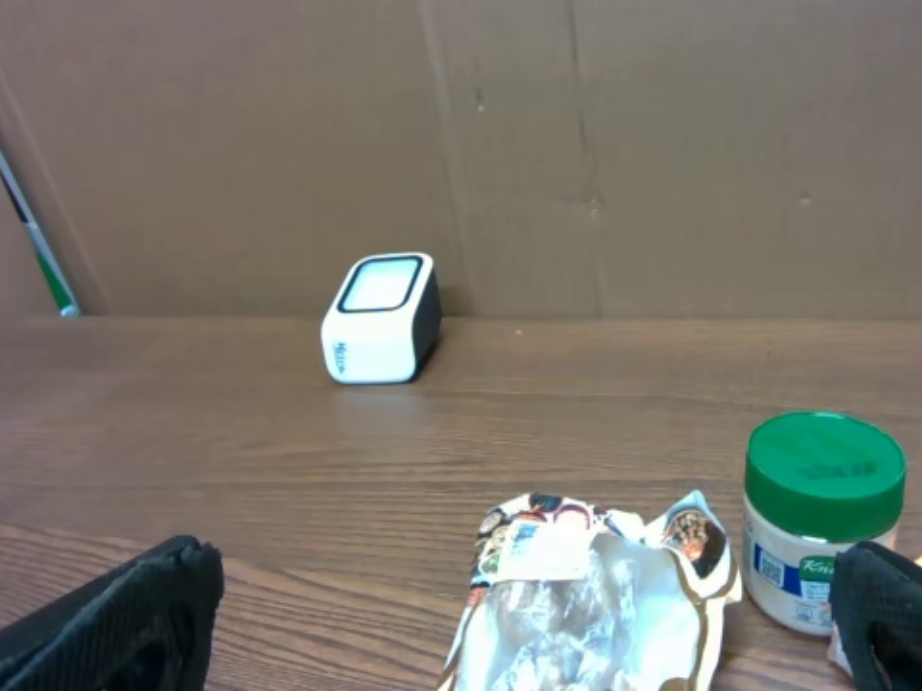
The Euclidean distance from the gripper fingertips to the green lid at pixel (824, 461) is 21.5 cm.
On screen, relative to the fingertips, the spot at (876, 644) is lower.
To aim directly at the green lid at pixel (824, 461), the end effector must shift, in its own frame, down.
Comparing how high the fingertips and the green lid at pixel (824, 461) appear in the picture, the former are lower.
